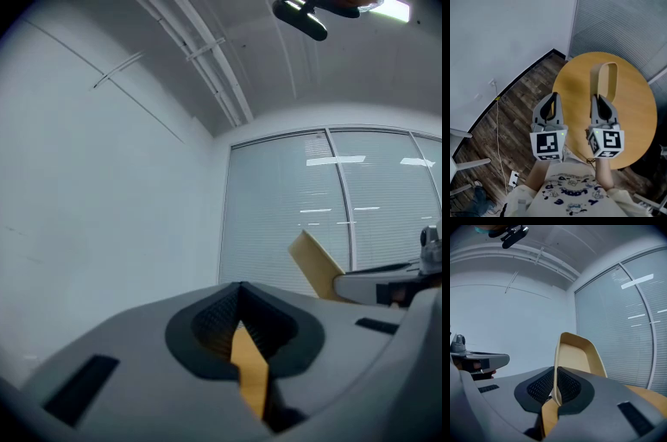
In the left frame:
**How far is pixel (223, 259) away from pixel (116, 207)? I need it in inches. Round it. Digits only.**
34

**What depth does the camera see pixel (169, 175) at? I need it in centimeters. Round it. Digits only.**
94

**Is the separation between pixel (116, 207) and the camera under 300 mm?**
No

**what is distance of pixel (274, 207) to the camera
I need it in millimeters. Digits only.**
998

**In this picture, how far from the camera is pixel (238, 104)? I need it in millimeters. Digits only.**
1111

